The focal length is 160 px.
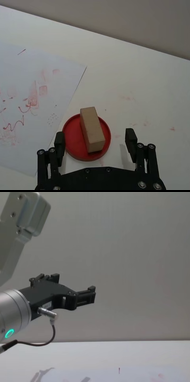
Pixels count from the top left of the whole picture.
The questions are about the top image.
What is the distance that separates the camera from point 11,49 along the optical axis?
0.294 metres

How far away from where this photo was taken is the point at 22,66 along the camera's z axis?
273 millimetres

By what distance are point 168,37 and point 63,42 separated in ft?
0.813

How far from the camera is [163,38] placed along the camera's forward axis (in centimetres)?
37.5

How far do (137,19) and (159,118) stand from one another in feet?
0.773

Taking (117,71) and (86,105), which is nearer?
(86,105)

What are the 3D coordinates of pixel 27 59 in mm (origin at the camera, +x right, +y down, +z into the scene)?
(-125, -65, 283)

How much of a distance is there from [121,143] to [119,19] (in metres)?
0.288

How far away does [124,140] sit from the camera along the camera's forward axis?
0.739 feet

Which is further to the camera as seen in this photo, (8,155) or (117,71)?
(117,71)

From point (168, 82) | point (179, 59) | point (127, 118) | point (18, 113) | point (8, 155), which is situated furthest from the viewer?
point (179, 59)

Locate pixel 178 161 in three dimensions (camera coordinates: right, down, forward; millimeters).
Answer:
(119, 95, 222)

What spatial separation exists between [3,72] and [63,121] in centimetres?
13.7

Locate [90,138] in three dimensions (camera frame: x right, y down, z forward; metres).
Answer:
(-0.005, 0.050, 0.178)

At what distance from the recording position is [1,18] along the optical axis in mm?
350

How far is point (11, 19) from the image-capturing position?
355 mm

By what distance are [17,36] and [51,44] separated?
74mm

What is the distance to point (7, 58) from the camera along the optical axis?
0.913 feet

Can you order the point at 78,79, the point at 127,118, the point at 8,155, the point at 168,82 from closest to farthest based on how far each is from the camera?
the point at 8,155, the point at 127,118, the point at 78,79, the point at 168,82

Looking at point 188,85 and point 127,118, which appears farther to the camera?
point 188,85

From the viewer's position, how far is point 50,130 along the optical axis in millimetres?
218

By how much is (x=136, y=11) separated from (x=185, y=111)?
23.8 centimetres

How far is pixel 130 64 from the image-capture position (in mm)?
322
